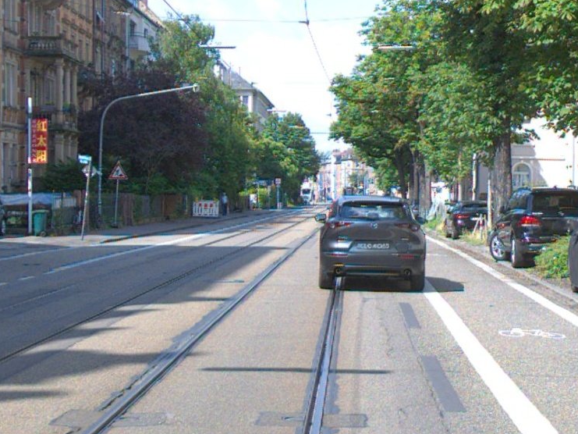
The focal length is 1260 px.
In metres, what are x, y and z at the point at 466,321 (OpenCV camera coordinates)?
(2.24, 1.26, 15.74)

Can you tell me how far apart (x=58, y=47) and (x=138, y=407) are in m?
59.5

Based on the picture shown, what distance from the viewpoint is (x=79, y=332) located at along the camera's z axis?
1454cm

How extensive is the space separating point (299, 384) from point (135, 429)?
210 cm

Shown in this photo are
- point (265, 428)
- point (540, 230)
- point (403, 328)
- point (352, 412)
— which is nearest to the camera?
point (265, 428)

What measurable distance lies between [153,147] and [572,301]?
174ft

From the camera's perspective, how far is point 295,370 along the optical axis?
1118 centimetres

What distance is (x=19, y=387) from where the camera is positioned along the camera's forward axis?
1027 cm

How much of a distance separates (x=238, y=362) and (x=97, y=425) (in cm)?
312

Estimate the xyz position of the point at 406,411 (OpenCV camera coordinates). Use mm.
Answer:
(858, 1347, 9132)

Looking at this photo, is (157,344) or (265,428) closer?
(265,428)

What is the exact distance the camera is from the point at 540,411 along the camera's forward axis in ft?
30.1

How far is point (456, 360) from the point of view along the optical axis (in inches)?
472

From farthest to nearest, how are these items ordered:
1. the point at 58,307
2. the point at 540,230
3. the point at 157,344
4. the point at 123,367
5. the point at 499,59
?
the point at 499,59 → the point at 540,230 → the point at 58,307 → the point at 157,344 → the point at 123,367

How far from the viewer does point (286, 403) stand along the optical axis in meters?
9.27

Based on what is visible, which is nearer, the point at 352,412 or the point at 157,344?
the point at 352,412

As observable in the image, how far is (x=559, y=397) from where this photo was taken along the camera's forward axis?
995cm

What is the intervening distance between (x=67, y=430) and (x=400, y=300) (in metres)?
10.6

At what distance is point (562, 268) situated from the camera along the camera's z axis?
2506 cm

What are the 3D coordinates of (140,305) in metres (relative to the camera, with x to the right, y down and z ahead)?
(-2.05, 1.18, 17.80)

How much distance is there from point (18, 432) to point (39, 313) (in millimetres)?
8512

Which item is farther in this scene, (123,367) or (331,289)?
(331,289)

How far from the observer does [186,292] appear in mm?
19806
